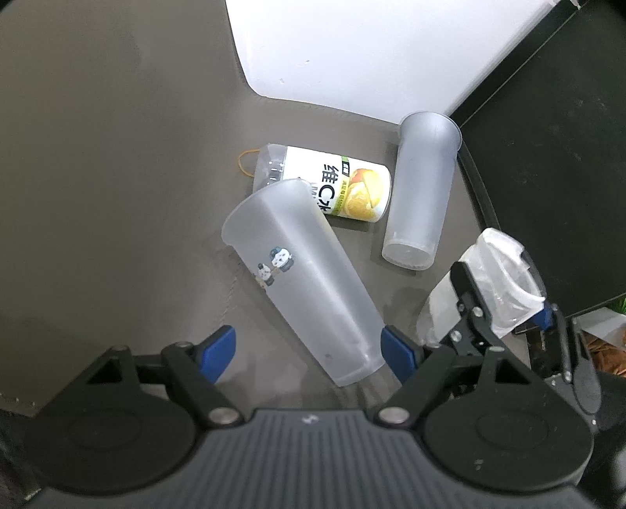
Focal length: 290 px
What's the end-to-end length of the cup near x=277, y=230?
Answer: Approx. 15.5 cm.
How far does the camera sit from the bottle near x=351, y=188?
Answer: Approx. 26.4 cm.
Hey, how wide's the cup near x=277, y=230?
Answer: Approx. 6.7 cm.
